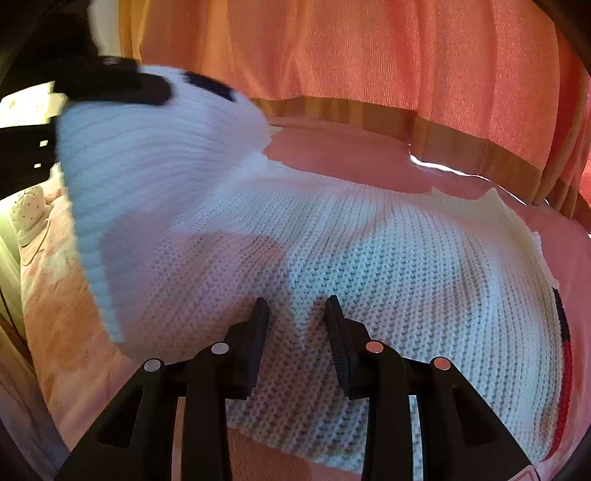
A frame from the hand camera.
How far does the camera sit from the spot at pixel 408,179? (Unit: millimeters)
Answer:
288
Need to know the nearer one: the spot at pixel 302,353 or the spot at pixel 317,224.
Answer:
spot at pixel 302,353
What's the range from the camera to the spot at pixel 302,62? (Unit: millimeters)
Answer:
329
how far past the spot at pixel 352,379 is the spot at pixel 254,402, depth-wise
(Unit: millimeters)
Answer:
24
